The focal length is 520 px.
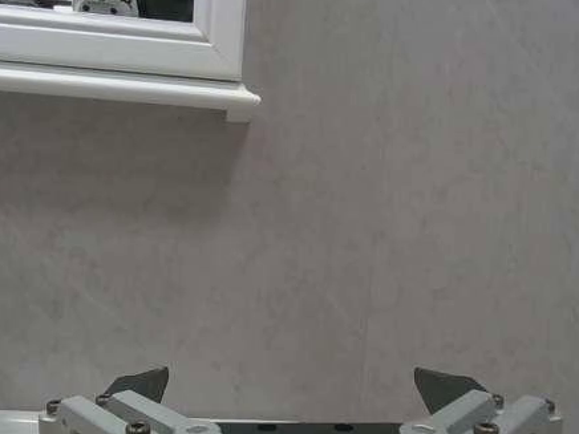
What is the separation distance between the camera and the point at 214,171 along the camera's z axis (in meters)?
0.613

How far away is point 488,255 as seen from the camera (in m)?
0.669

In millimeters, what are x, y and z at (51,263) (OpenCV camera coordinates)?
(-280, 54, 595)

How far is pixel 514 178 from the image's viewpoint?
0.667 meters

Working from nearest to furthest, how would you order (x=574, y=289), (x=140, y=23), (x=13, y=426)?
(x=140, y=23)
(x=13, y=426)
(x=574, y=289)

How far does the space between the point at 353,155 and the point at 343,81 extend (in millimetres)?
87

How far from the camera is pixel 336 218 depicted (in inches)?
25.08

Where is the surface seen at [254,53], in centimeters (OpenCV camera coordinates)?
(-4.1, -18.7, 61.1)

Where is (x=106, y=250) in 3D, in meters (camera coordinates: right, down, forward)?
(-0.216, 0.039, 0.602)

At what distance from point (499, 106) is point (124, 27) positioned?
447mm

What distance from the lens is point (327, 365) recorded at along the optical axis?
0.650m

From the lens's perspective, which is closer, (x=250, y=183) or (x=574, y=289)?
(x=250, y=183)

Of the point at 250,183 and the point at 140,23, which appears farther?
the point at 250,183

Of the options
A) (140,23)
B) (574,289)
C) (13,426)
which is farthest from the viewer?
(574,289)

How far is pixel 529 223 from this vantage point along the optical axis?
2.210ft

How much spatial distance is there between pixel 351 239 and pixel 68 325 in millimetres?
358

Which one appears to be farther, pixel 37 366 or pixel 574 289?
pixel 574 289

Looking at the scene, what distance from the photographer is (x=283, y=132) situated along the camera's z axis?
62.1 centimetres

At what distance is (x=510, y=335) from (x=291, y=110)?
1.330ft

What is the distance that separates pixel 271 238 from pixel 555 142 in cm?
37.8

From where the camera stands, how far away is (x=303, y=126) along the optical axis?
0.624m

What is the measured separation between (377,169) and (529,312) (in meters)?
0.279

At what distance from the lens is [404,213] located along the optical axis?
649 millimetres
